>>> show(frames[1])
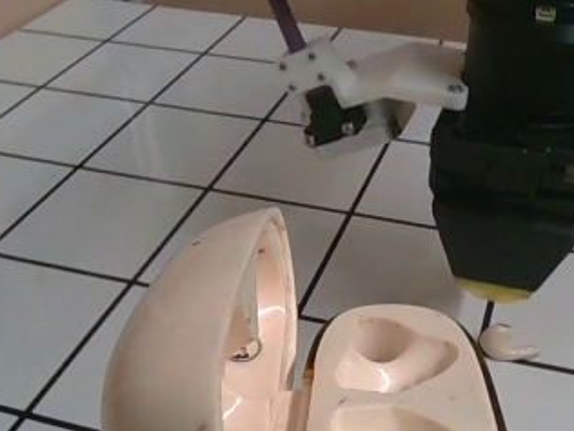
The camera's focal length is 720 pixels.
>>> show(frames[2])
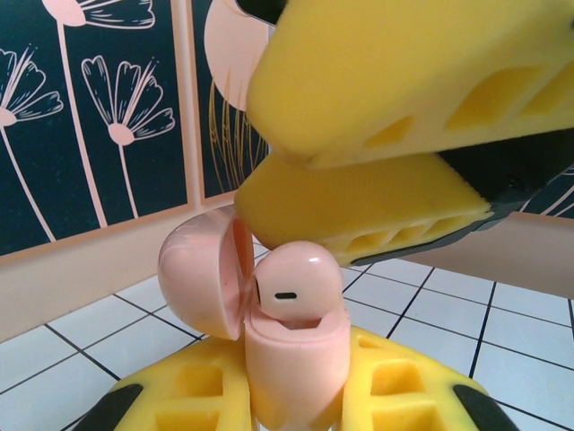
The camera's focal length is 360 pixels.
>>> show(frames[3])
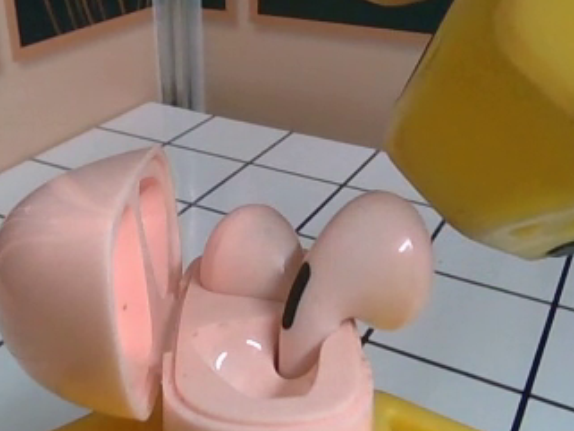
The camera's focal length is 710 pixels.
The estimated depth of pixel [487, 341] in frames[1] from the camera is 36.0 cm.
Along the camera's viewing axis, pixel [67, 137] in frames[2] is 47.3 cm out.
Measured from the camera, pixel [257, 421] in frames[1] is 8.2 cm away.
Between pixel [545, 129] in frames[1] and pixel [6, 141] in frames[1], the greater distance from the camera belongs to pixel [6, 141] in frames[1].
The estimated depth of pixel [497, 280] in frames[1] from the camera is 30.0 cm.
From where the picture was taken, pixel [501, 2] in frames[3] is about 6.5 cm away.
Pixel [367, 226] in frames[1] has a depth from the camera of 45.3 cm.
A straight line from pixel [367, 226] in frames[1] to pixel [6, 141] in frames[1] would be 28.7 cm long.
